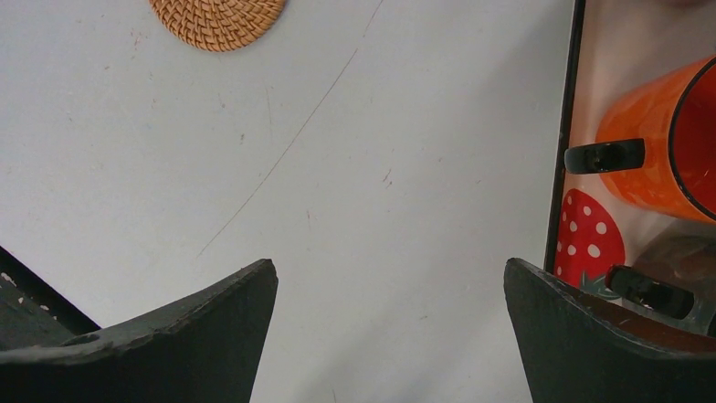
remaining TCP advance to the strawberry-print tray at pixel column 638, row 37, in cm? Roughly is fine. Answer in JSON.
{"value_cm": 17}

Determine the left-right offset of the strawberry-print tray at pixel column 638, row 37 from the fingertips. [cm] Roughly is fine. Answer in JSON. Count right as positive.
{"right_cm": 16}

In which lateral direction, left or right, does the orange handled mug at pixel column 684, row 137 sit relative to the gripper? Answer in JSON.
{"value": "right"}

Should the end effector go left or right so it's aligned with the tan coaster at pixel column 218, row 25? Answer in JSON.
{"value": "left"}

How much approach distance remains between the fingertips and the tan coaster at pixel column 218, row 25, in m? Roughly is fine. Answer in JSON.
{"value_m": 0.19}

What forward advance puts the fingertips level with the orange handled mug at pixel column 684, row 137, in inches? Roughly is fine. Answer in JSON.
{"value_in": 5}

